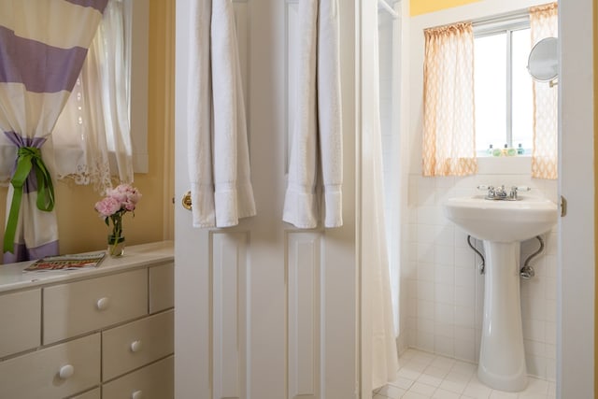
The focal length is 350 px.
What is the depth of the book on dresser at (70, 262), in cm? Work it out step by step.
Edges: (27, 266), (103, 259)
Actual size: about 29.8 cm
Size in the image = sqrt((103 - 27)^2 + (266 - 259)^2) = 76 px
Distance from the camera = focal length * actual size / size in the image = 350 * 29.8 / 76 = 137.2 cm
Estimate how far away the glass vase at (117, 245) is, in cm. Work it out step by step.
Edges: (113, 235), (113, 257)
Actual size: about 9.3 cm
Size in the image = 257 - 235 = 22 px
Distance from the camera = focal length * actual size / size in the image = 350 * 9.3 / 22 = 148.0 cm
